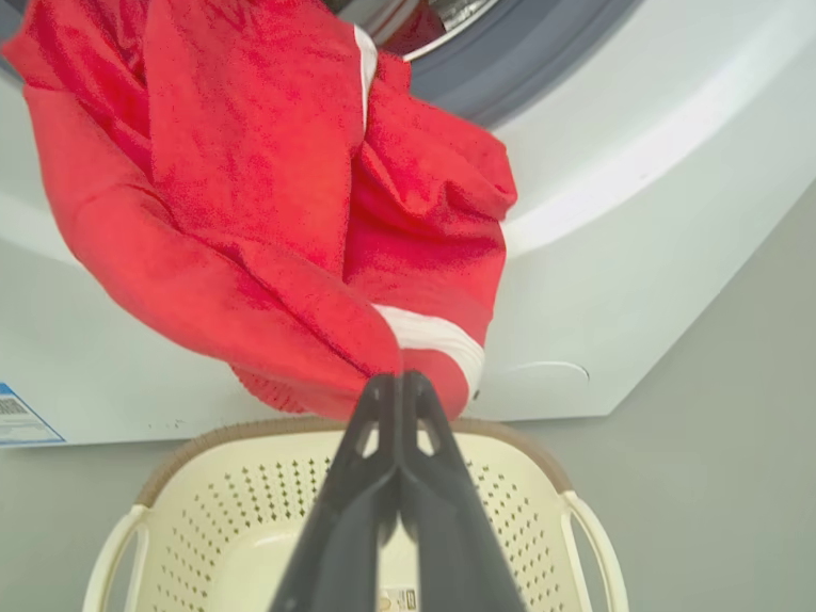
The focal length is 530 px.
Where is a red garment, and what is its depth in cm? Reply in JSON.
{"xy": [262, 199], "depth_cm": 20.8}
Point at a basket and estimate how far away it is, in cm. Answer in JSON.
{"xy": [198, 487], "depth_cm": 39.4}
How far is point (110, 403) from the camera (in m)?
0.436
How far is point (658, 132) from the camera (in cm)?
28.5
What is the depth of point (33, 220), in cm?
29.3
